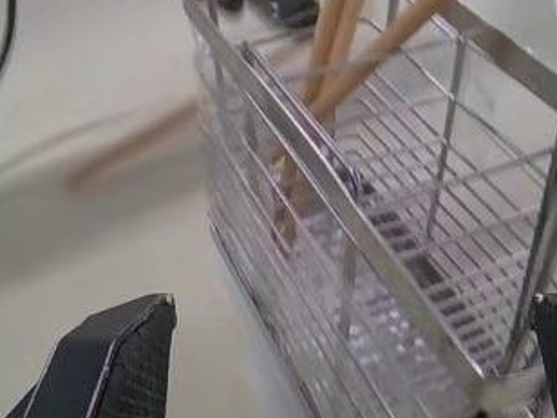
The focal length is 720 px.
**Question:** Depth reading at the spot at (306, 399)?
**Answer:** 29.5cm

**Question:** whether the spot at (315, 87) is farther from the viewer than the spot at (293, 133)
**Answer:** Yes

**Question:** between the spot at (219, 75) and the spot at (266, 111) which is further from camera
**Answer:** The spot at (219, 75)

